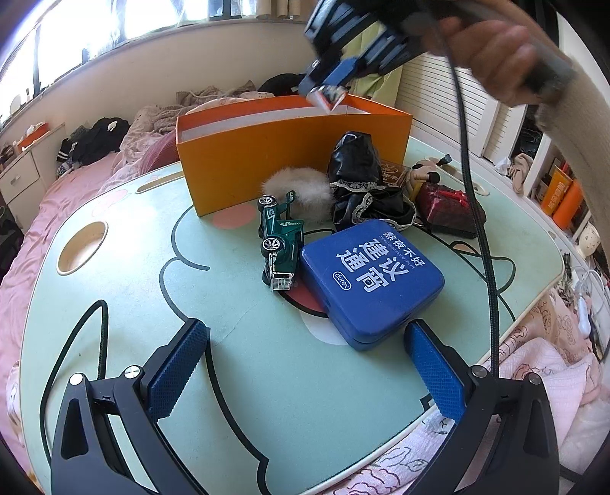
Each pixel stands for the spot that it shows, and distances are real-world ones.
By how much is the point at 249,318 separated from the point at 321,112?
293mm

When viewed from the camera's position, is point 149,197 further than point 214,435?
Yes

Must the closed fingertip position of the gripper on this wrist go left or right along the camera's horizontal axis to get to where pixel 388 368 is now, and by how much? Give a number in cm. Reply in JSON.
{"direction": "right", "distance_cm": 4.2}

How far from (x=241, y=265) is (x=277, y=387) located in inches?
3.17

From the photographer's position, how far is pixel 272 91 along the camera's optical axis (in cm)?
105.8

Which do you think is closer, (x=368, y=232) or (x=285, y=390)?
(x=285, y=390)

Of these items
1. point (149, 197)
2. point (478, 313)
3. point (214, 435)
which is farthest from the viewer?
point (149, 197)

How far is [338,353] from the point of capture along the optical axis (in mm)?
109

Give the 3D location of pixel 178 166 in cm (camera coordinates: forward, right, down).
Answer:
(26.2, -16.6, -11.5)

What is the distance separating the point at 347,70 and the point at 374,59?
0.114 ft

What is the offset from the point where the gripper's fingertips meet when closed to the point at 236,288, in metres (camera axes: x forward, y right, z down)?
(0.005, -0.040, -0.014)

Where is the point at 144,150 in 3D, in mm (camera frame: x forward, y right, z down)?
(659, -593, -384)

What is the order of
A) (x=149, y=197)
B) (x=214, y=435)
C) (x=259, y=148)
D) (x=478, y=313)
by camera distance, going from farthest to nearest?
(x=149, y=197)
(x=259, y=148)
(x=478, y=313)
(x=214, y=435)

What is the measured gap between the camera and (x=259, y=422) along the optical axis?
0.084 m

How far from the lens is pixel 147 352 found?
10.2cm

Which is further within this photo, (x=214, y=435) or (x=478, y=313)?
(x=478, y=313)

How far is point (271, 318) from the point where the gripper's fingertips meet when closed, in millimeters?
19

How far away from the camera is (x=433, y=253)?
6.19 inches

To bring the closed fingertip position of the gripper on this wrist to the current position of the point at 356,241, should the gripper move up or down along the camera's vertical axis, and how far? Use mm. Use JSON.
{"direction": "up", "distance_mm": 42}

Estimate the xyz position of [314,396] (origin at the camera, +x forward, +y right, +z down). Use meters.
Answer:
(0.094, 0.004, 0.065)

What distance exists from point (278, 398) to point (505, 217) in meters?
0.290

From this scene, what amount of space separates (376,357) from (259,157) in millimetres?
165

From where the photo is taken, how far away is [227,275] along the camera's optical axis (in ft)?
0.467

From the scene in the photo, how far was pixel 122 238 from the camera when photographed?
167 millimetres

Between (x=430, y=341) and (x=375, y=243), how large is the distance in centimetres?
6.5

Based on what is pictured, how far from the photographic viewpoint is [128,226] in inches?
7.04

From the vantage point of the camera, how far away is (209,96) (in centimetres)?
92.7
